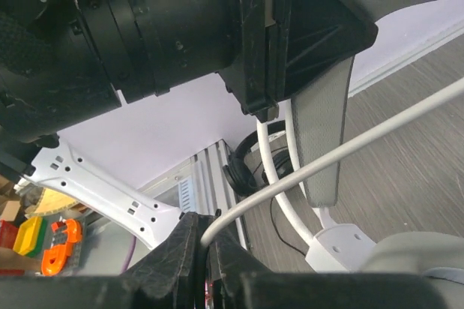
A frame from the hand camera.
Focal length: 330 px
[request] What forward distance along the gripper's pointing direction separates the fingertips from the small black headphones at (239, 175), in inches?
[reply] around 11.5 in
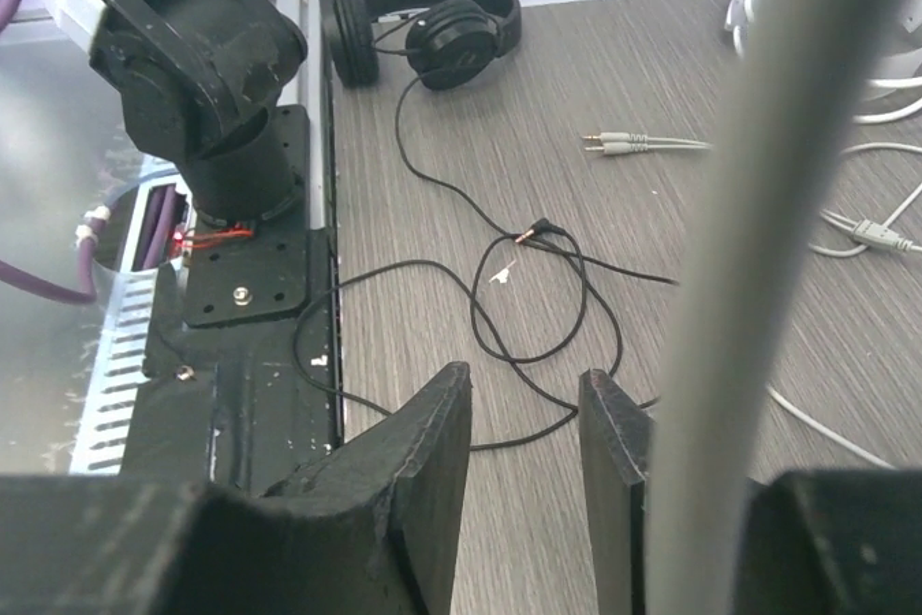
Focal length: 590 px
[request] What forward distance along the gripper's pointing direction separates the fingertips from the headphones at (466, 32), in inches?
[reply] around 13.6 in
